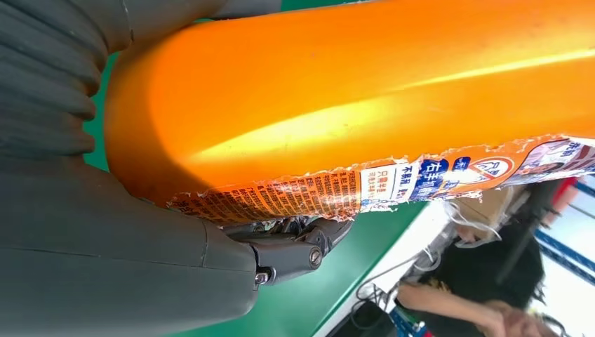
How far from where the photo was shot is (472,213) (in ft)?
2.084

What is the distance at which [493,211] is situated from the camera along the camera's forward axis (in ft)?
1.993

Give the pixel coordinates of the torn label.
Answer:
(393,178)
